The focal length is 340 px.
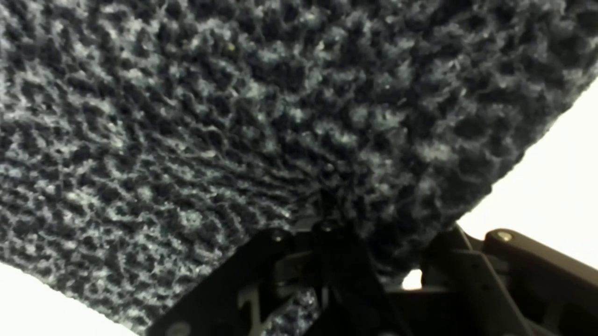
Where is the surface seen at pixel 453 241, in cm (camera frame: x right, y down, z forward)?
(5.1, 2.4, 11.6)

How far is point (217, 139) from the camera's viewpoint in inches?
5.80

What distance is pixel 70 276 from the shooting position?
0.198m

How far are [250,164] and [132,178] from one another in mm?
63

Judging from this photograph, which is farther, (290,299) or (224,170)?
(224,170)

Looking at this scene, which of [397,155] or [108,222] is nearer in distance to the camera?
[397,155]

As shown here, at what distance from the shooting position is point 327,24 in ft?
0.386

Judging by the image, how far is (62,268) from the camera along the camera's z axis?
197 mm

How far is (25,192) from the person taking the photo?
18.4 centimetres

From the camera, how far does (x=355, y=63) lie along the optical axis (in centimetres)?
11.9

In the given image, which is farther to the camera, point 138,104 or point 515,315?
point 138,104

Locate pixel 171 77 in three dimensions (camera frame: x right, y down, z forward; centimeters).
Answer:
(-5.3, -3.7, 13.9)

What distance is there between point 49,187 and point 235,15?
14.0cm

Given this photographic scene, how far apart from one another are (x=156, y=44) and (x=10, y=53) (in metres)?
0.070

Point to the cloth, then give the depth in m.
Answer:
(187,117), 0.146 m

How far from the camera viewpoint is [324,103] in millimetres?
128

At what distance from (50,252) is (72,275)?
0.058 ft

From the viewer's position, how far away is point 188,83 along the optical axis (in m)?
0.139
